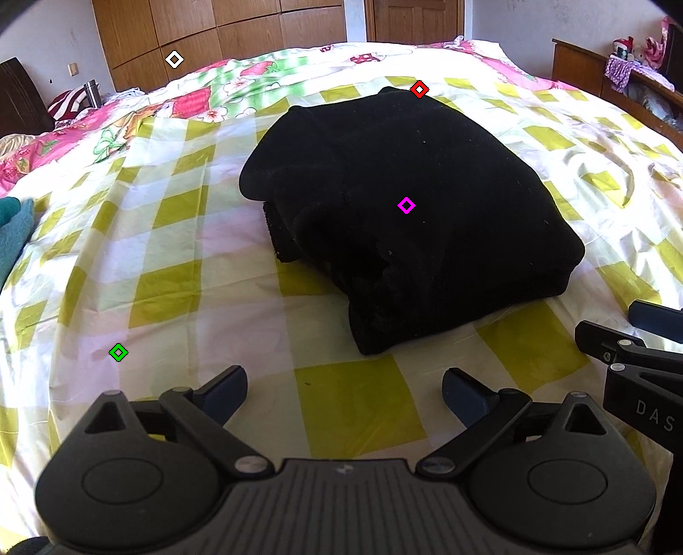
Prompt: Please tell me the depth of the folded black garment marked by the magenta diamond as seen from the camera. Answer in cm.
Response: Approximately 14.6 cm

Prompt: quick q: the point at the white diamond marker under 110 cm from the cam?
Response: No

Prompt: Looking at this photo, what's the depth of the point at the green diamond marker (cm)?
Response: Approximately 16.4 cm

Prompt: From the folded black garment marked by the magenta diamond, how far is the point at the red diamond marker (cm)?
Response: Approximately 38.7 cm

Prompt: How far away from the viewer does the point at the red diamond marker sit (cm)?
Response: Approximately 40.4 cm

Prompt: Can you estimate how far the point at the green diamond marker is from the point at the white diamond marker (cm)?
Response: Approximately 229.2 cm

